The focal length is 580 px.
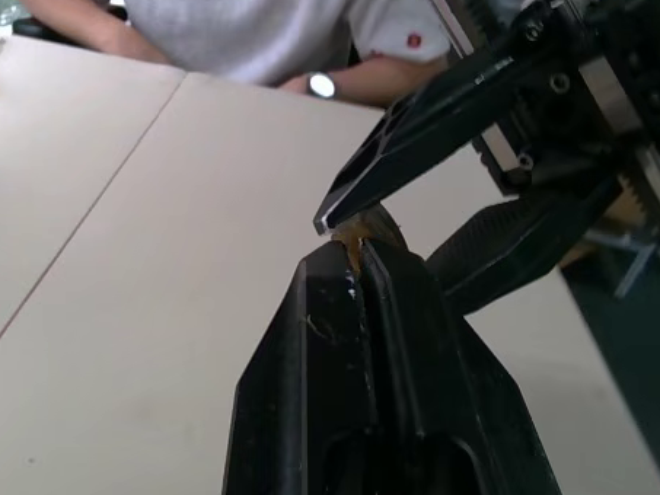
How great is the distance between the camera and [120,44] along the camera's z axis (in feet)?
2.56

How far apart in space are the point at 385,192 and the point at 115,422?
0.23 m

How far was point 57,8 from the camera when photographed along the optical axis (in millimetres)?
793

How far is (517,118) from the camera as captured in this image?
0.15 metres

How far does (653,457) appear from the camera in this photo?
350 millimetres

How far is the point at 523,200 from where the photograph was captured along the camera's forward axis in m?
0.14

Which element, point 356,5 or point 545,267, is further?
point 356,5

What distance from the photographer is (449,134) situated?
12.0 cm

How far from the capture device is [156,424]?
290 millimetres

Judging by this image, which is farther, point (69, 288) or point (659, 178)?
point (69, 288)

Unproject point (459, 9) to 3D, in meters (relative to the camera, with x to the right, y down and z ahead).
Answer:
(0.032, -0.059, 0.140)

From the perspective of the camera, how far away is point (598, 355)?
40.9 cm

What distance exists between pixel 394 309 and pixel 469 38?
0.10 meters

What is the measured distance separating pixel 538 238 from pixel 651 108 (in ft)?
0.12

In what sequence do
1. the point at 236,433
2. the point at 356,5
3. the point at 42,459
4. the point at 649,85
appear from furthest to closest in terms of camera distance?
the point at 356,5 > the point at 42,459 > the point at 649,85 > the point at 236,433

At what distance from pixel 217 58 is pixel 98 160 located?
41.4 cm

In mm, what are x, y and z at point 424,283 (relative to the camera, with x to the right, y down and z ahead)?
(13, 5, 78)

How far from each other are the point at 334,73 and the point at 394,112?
2.428ft

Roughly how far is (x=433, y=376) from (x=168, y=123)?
545 millimetres

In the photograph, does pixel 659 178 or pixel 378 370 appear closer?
pixel 378 370

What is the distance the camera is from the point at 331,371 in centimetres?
6.5

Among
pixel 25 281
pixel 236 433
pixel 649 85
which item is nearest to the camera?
pixel 236 433

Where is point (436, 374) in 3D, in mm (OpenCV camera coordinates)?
(12, 14, 65)
